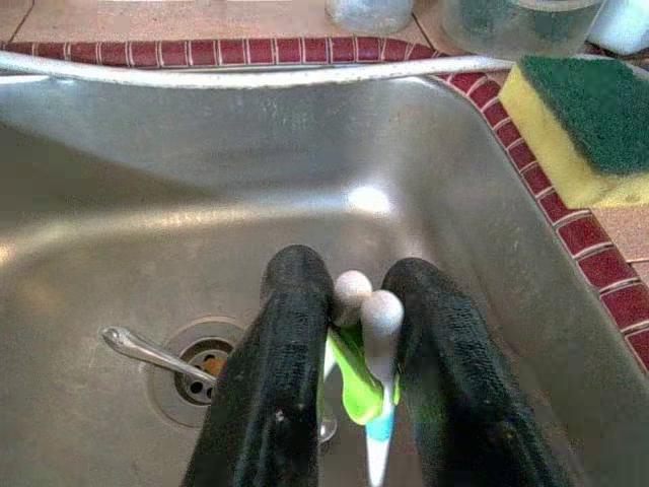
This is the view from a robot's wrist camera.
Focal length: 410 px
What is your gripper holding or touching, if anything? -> Between my fingers are utensil-like items with pale rounded handle ends, along with something bright green.
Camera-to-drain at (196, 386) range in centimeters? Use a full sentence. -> The depth of the drain at (196, 386) is 30.5 centimetres.
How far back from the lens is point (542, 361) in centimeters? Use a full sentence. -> From the lens, point (542, 361) is about 21.9 centimetres away.
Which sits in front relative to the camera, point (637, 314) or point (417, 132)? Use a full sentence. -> Looking at point (637, 314) and point (417, 132), what sits nearer the lens is point (637, 314).
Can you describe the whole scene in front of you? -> I'm looking down into a stainless steel sink bordered with dark red tiles, with a metal utensil resting at the drain. My two dark gripper fingers are in the foreground around some light-handled items and something bright green. A yellow and green sponge sits on the counter at the right, near some containers, and a long pale tube runs along the back edge.
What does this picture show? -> It shows a robot gripper with dark fingers gathering some utensil-like items over a metal sink, with a sponge on the tiled counter beside it.
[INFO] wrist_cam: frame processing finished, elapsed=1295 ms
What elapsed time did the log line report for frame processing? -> 1295 ms
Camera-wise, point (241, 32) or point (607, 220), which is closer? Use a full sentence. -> Between point (241, 32) and point (607, 220), the lens is nearest to point (607, 220).
